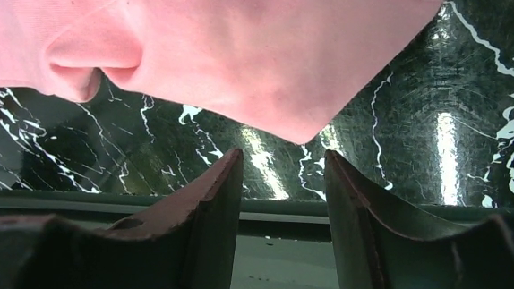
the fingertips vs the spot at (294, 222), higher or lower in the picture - higher
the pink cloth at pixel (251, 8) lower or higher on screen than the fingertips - higher
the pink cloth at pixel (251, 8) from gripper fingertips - 6.2 cm
